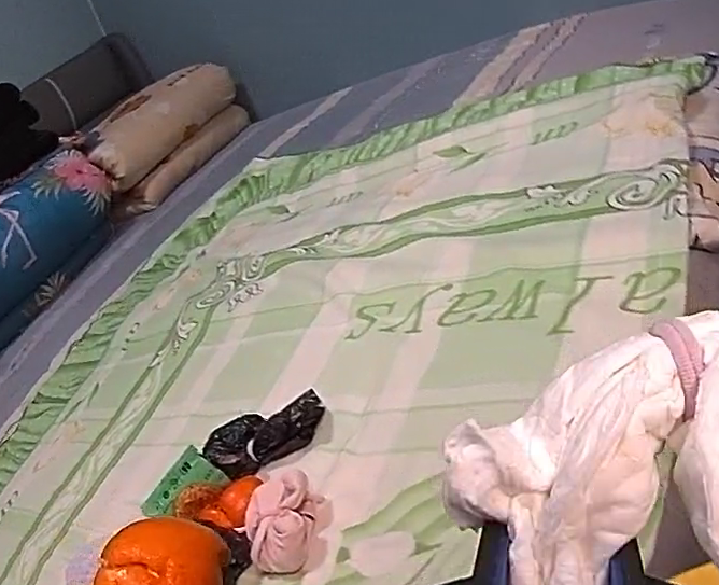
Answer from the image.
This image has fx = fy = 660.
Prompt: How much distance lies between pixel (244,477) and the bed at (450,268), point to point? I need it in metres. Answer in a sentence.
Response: The distance from pixel (244,477) to the bed at (450,268) is 0.30 m.

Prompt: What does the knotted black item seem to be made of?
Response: Thin plastic

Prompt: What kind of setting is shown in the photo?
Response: It looks like a bedroom, with a green and white patterned cloth spread over a bed.

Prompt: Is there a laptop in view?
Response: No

